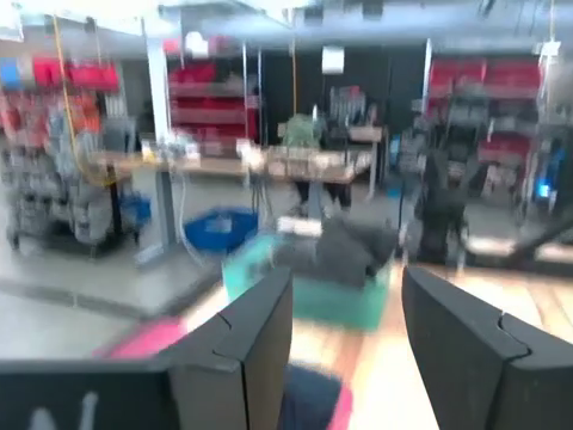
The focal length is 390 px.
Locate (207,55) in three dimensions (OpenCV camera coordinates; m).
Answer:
(-0.993, -2.009, 4.957)

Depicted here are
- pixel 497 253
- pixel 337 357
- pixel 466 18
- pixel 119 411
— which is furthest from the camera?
pixel 466 18

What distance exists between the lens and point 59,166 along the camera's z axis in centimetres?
286.6

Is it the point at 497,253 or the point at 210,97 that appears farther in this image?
the point at 210,97

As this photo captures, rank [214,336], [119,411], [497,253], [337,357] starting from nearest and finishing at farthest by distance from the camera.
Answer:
[119,411] → [214,336] → [337,357] → [497,253]

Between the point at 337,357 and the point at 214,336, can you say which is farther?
the point at 337,357

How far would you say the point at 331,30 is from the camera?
14.524 ft

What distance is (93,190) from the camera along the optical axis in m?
2.95

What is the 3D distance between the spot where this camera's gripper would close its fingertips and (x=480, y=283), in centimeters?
67.7

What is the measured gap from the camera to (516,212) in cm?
367.1

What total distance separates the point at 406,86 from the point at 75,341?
374.3 cm

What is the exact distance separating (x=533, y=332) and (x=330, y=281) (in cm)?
49.4

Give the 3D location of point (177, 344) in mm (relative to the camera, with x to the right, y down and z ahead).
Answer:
(-18, 22, 67)

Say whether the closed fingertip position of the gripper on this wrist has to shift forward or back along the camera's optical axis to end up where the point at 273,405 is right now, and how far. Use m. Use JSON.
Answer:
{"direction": "back", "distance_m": 0.028}

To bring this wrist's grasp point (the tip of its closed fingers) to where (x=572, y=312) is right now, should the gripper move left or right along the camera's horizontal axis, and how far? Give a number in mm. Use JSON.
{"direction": "right", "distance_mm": 439}

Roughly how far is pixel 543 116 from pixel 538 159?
41.1 centimetres

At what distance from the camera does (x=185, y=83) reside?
5.11 m

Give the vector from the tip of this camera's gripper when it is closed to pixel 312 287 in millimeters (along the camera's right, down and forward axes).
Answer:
(19, 84, 446)

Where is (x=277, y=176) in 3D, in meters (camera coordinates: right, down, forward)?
(-0.047, -0.219, 2.206)

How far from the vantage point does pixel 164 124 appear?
523.5 centimetres

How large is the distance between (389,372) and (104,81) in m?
3.03

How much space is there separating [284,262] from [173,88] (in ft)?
16.71

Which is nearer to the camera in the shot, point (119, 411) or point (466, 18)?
point (119, 411)

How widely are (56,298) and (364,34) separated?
395.1 centimetres

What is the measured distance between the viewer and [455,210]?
0.73 metres

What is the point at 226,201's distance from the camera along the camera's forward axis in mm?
4070

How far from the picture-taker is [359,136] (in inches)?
157.56
